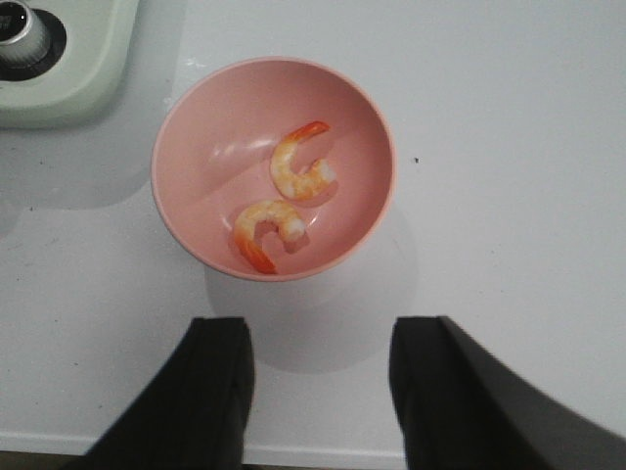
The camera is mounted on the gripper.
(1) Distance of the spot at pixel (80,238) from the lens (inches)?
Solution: 12.4 in
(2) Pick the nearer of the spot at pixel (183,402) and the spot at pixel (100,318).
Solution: the spot at pixel (183,402)
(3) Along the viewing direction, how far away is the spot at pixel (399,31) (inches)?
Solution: 14.4 in
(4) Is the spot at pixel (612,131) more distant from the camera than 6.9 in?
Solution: yes
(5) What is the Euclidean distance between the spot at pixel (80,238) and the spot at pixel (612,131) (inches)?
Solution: 14.5 in
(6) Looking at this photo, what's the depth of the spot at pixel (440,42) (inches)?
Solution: 14.3 in
